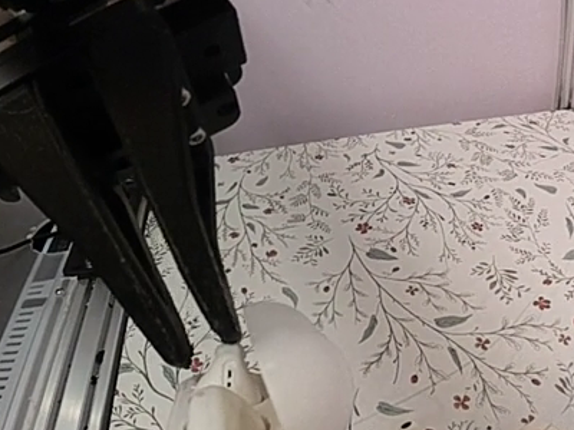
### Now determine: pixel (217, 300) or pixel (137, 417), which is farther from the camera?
pixel (137, 417)

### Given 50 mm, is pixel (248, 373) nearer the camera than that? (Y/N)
N

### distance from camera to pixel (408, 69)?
about 742 mm

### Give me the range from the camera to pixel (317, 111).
about 758 mm

